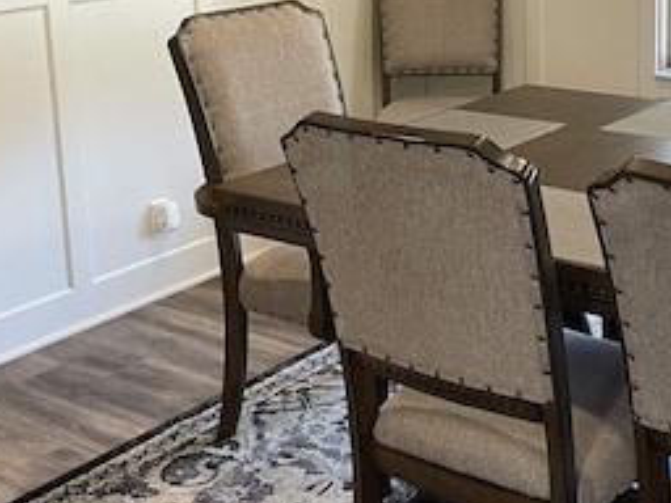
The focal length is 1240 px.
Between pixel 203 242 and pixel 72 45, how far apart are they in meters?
0.87

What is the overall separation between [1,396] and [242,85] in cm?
122

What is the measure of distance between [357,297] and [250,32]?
113 centimetres

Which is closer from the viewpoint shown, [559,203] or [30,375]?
[559,203]

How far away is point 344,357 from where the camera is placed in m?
2.23

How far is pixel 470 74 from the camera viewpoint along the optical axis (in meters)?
4.76

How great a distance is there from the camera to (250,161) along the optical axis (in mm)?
2976

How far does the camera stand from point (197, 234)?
433cm

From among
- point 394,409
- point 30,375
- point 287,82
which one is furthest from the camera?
point 30,375

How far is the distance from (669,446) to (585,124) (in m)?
1.23

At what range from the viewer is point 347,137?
6.38 feet

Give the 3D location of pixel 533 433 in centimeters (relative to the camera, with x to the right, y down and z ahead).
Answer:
(33, 30, 207)

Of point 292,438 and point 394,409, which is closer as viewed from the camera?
point 394,409

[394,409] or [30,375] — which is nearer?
[394,409]

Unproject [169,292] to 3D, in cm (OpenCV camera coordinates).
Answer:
(-54, 13, 427)

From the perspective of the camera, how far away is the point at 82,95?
388 centimetres

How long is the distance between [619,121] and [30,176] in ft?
5.90

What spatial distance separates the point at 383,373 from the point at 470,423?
0.17 meters

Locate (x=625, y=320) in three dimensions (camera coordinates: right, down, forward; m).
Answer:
(0.42, 0.10, 1.77)

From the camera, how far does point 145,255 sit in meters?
4.18

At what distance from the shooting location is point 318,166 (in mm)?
2026

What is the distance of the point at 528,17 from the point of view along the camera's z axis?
468 centimetres

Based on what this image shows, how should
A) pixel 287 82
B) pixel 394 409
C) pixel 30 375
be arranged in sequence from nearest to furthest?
pixel 394 409 → pixel 287 82 → pixel 30 375
